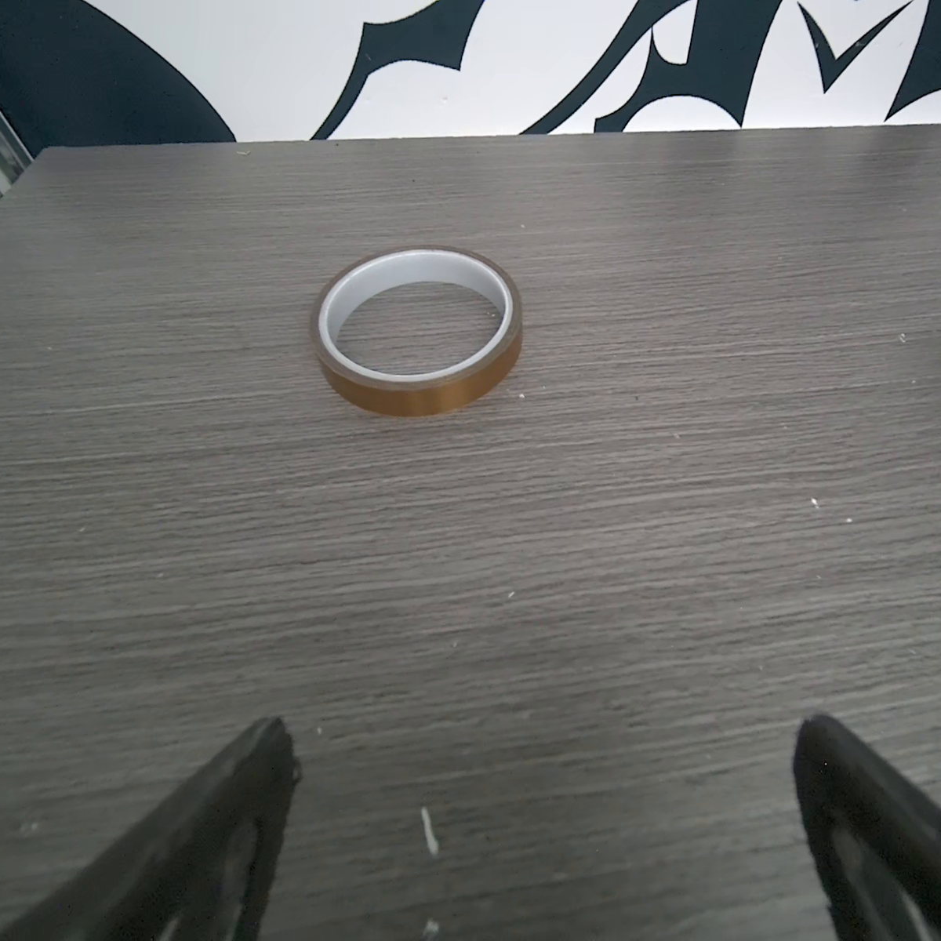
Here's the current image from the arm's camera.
> Which way is the brown tape roll at <419, 329>, left or right of the gripper jaws?
I'd say left.
> What's the distance from my viewpoint to the brown tape roll at <419, 329>?
It's 0.248 m away.
> In the wrist cam view, is the brown tape roll at <419, 329> up or down from where the gripper points, and by how much?
That's 0.024 m up, gripper frame.
